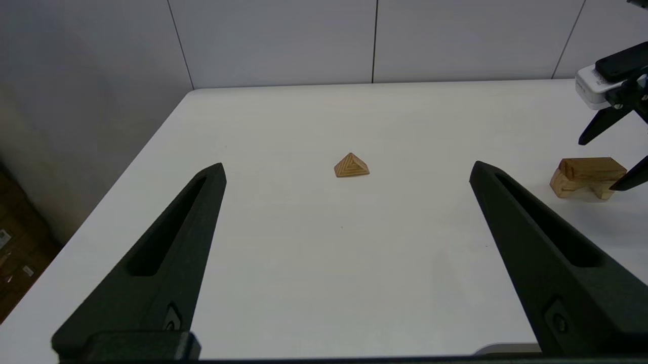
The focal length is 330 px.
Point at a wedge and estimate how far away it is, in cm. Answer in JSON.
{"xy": [351, 166], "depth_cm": 46.0}
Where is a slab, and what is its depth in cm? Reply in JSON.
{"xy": [590, 168], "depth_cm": 39.1}
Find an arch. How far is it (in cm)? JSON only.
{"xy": [561, 185], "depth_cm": 40.9}
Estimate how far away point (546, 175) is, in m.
0.456
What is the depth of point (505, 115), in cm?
59.0
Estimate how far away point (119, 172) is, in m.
0.882
